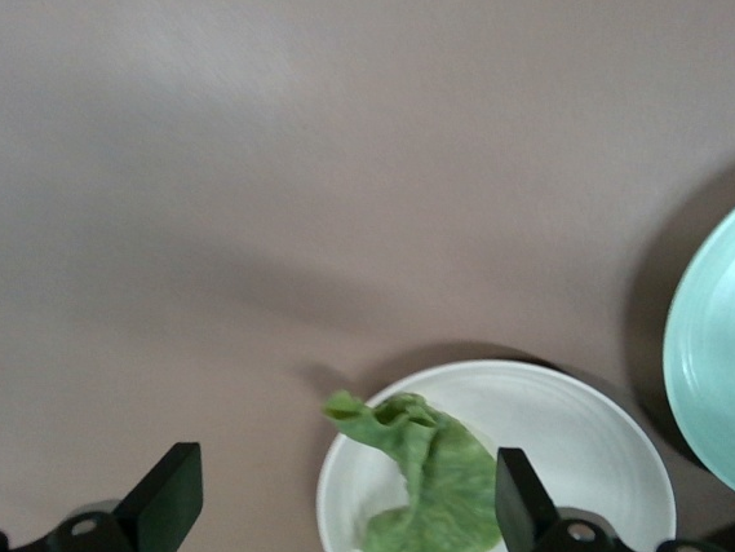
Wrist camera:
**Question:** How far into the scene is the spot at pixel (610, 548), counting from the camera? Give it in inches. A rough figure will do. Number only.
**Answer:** 4

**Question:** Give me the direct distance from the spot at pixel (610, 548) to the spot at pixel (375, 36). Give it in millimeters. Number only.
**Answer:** 244

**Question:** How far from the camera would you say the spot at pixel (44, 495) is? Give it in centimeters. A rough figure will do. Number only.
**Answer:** 36

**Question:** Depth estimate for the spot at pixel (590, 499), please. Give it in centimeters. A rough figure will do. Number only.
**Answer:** 28

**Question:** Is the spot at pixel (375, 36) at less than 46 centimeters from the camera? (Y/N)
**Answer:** Y

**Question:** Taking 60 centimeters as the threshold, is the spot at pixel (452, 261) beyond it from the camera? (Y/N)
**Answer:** N

